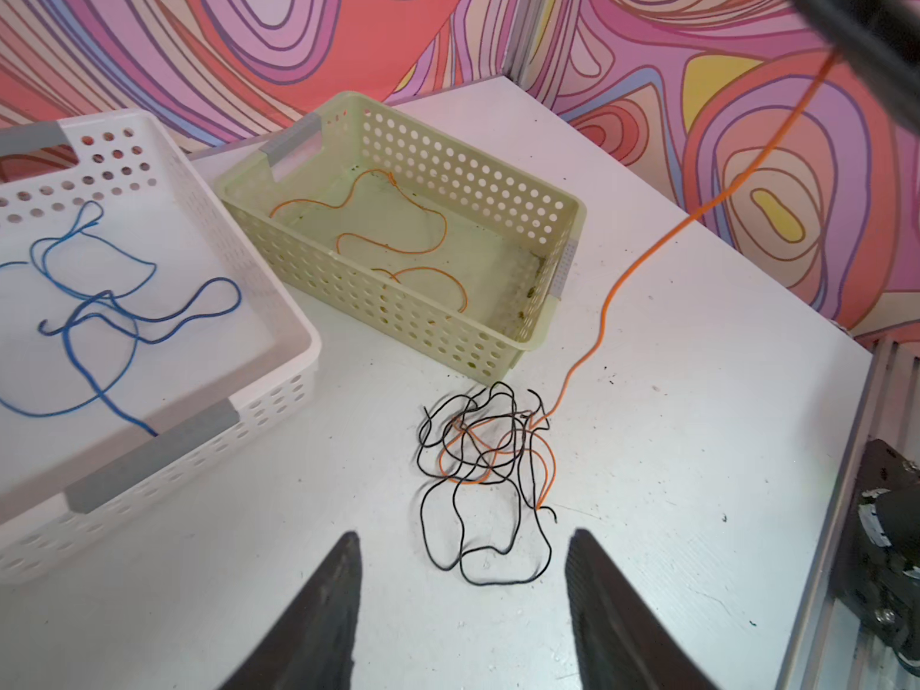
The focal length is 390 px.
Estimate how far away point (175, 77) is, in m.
0.425
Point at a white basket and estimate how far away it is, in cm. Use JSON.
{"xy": [13, 488], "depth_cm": 25.4}
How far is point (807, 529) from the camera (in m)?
0.369
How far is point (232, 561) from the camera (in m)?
0.262
